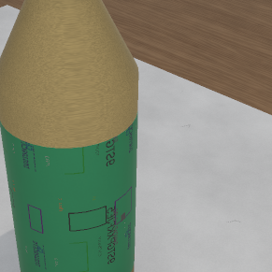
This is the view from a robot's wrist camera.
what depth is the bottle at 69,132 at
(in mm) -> 245 millimetres
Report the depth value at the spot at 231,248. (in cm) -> 35.9 centimetres
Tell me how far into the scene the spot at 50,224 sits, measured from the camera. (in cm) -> 27.5 centimetres
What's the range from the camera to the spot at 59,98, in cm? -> 23.8 centimetres
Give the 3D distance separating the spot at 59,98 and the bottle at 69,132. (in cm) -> 1.5 centimetres
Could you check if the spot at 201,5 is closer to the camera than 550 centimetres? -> yes
